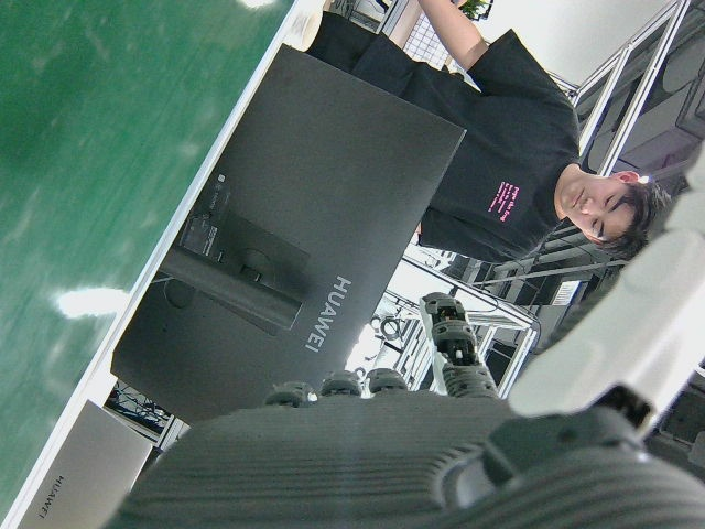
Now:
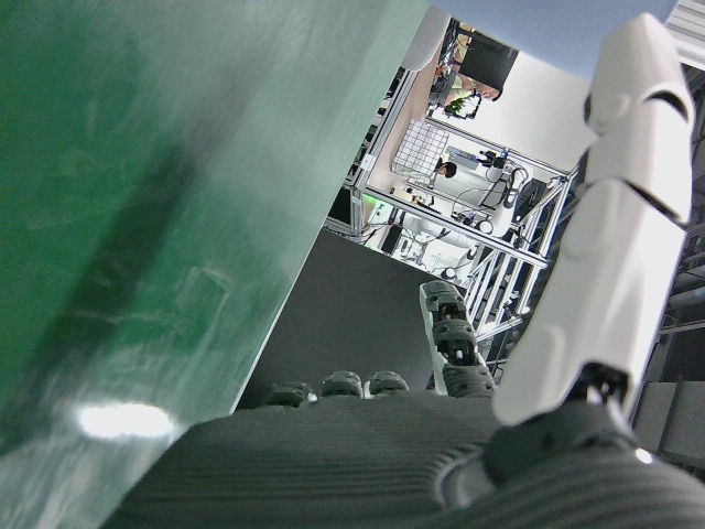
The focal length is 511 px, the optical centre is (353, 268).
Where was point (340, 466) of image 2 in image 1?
moved
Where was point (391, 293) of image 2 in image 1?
[388, 129]
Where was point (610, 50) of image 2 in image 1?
out of view
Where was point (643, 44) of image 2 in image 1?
out of view
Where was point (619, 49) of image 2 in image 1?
out of view
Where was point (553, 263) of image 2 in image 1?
on the gripper
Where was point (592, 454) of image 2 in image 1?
on the gripper
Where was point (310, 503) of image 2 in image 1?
moved
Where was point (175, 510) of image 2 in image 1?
on the gripper
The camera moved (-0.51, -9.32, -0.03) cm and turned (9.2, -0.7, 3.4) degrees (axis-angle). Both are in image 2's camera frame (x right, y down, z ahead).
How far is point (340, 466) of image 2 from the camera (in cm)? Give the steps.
Same point in image 1: it moved, so can't triangulate
Depth ≈ 7.7 cm
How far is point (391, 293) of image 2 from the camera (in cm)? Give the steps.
Same point in image 1: (388, 129)
Lens distortion: small
Without the rotation = (388, 129) rotated by (-9.2, 0.7, -3.4) degrees = (387, 212)
Parallax in y = 212 - 293 = -81 px
Pixels from centre = 212 - 268 = -56 px
Depth = (focal length · move down - pixels from centre · move ahead) / parallax = (511 · (-9.32) - (-56) · (-0.03)) / (-81) = (-4762.52 - 1.68) / (-81) = -4764.2 / (-81) = 58.8 cm
